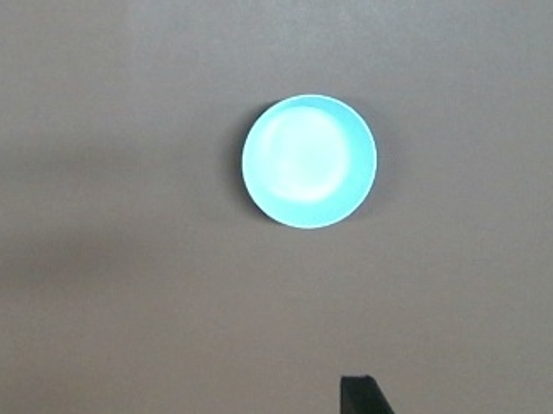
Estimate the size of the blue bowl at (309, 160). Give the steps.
True span ≈ 12.4 cm
Edges: (241, 162), (377, 162)
Span in the image = 377 - 241 = 136 px
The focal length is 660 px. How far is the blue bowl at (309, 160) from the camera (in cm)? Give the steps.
Depth = focal length * true span / span in the image = 660 * 12.4 / 136 = 60.2 cm
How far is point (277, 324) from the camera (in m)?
0.654
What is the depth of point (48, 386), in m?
0.666
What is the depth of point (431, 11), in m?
0.611
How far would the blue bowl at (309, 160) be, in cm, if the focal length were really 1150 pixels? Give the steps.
Depth = focal length * true span / span in the image = 1150 * 12.4 / 136 = 104.9 cm
